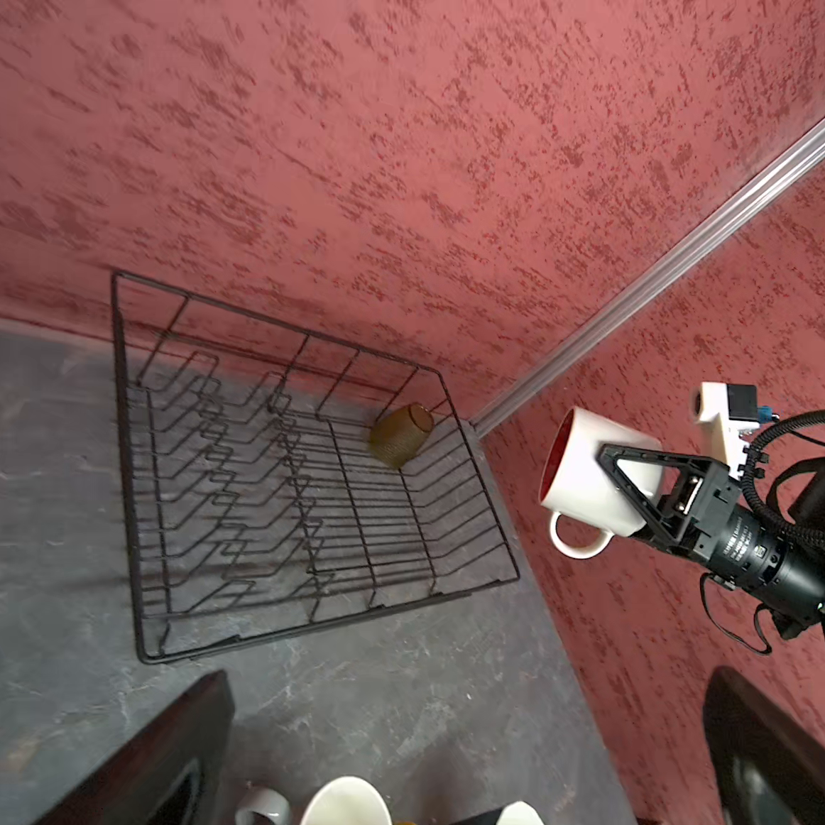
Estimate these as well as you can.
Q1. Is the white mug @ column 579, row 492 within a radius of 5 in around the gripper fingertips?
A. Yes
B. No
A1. B. No

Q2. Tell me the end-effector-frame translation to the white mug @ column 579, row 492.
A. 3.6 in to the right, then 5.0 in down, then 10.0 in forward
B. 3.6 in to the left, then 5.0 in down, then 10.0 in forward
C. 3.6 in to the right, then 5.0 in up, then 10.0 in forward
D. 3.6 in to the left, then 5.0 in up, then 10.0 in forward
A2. A. 3.6 in to the right, then 5.0 in down, then 10.0 in forward

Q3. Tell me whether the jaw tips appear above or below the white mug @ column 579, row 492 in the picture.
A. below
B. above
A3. A. below

